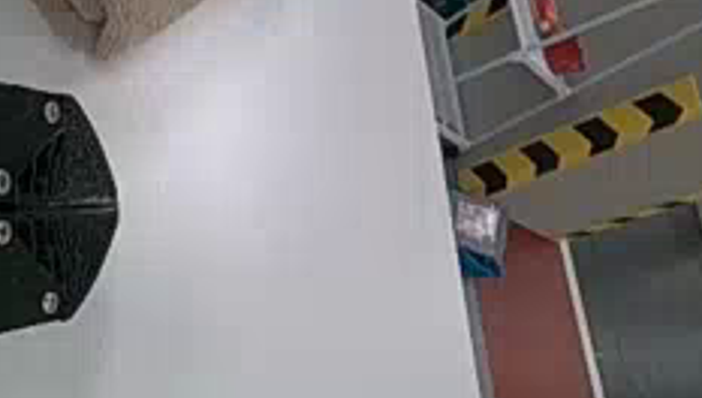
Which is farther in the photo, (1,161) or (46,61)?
(46,61)

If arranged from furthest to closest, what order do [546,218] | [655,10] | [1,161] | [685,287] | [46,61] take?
[685,287] → [546,218] → [655,10] → [46,61] → [1,161]

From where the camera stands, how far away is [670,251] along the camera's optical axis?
4647 millimetres

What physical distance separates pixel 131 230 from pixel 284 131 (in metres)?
0.11

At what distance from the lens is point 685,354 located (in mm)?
4066

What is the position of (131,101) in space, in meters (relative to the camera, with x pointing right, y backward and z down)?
(-0.087, -0.255, -0.038)

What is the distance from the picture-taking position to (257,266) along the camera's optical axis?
27.8 centimetres

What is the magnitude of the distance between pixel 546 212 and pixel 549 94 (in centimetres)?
56.9

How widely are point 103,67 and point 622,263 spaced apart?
3802mm

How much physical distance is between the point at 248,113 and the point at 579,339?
2.81 metres

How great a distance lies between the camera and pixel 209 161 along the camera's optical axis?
27.6cm

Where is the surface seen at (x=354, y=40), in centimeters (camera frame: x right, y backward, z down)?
(0.1, -40.7, -9.8)

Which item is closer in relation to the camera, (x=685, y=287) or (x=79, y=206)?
(x=79, y=206)

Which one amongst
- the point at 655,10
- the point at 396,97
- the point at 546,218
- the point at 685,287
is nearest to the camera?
the point at 396,97

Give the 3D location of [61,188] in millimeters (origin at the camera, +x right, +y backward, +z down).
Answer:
(-80, -178, -3)

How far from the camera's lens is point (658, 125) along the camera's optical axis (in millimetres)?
1963

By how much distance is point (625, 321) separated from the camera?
3.40m

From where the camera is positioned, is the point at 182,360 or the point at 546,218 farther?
the point at 546,218

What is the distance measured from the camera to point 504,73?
227.7cm

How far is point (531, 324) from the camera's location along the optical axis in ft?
8.31

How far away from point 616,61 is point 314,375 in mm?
2019

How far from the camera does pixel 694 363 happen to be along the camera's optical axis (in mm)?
4157

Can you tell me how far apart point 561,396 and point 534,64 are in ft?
4.43
